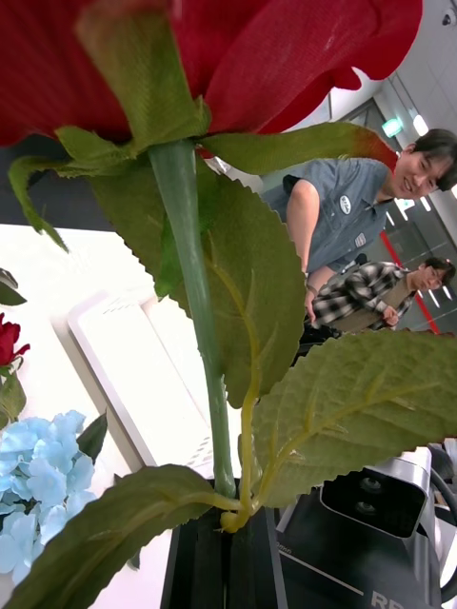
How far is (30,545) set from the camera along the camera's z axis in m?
0.359

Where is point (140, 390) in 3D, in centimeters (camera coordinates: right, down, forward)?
(-16.1, 16.2, 70.0)

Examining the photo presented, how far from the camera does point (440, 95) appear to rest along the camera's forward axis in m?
3.624

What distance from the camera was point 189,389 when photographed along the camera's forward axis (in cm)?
83.8

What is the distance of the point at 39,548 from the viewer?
14.09 inches

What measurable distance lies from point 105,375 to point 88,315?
0.345ft

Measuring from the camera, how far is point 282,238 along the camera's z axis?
8.3 centimetres

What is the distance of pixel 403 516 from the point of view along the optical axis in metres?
0.153

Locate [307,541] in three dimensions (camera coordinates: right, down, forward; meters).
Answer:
(0.041, 0.120, 0.187)

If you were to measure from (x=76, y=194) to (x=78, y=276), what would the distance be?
1.789 meters

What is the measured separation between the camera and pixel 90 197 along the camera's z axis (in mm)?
2403

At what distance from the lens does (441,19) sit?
3.020 m

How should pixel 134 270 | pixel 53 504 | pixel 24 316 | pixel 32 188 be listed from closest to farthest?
pixel 53 504 < pixel 24 316 < pixel 134 270 < pixel 32 188

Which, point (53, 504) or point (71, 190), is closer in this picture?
point (53, 504)

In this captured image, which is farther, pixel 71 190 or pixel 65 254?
pixel 71 190

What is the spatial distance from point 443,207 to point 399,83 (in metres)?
1.565

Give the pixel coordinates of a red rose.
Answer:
(204,57)

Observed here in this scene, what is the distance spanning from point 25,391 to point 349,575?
47.4 centimetres
